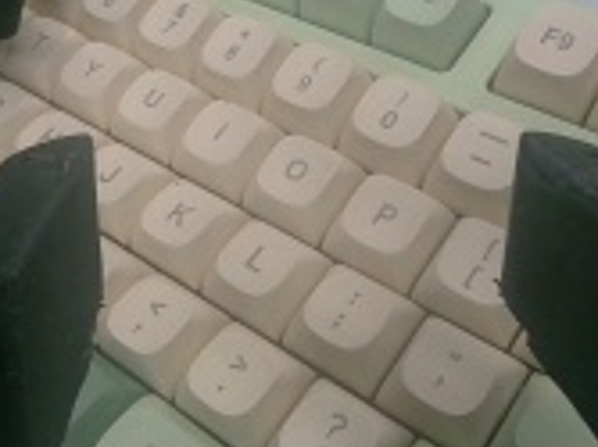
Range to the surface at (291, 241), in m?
approximately 0.140 m

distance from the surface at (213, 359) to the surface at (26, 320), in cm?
approximately 5.9 cm

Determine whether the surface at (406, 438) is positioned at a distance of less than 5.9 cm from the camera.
no

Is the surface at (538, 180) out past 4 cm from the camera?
yes

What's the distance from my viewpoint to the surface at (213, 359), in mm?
approximately 129 mm

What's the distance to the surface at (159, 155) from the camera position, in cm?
approximately 15.9 cm

